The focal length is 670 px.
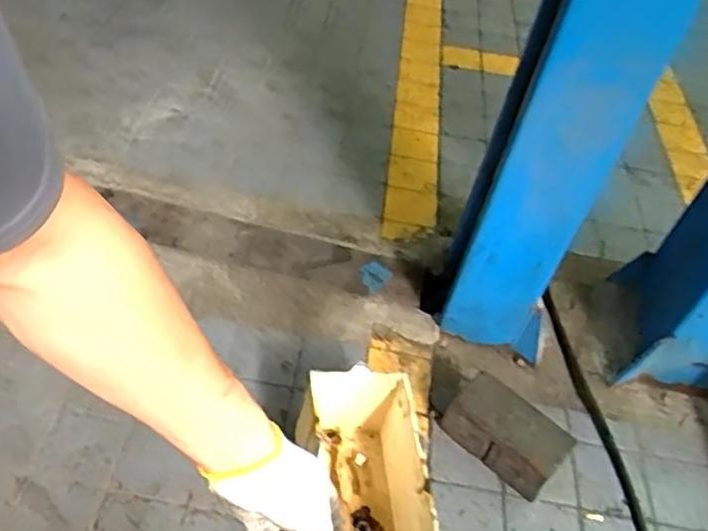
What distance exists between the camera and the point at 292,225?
183.4 centimetres

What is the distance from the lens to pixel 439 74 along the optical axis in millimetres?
2469

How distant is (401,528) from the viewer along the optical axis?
1.216 m

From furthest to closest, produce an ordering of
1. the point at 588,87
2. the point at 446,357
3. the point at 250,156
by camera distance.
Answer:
the point at 250,156 → the point at 446,357 → the point at 588,87

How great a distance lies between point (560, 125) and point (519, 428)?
23.60 inches

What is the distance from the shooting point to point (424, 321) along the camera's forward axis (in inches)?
63.95

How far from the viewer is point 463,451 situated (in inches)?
55.74

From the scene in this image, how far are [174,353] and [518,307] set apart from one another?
114.1 cm

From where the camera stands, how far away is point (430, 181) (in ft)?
6.576

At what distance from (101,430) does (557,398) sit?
988 mm

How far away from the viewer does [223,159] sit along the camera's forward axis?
1.983m

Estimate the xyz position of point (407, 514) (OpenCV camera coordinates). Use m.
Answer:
(0.093, 0.436, 1.184)

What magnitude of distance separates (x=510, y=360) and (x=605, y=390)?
21.8 cm

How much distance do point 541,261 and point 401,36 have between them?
1.523 meters

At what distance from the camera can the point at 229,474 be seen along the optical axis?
50.2 centimetres

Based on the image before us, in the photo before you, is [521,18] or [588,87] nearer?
[588,87]

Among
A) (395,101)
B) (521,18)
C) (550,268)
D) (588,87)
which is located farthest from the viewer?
(521,18)

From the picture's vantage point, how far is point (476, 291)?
1.475 meters

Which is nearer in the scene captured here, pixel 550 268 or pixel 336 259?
pixel 550 268

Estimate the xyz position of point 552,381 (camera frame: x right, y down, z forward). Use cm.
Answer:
(44.9, 26.3, 156.8)

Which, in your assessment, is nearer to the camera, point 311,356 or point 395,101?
point 311,356

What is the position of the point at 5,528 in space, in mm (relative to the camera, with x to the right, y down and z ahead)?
(-624, 472, 1160)

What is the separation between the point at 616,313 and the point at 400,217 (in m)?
0.625
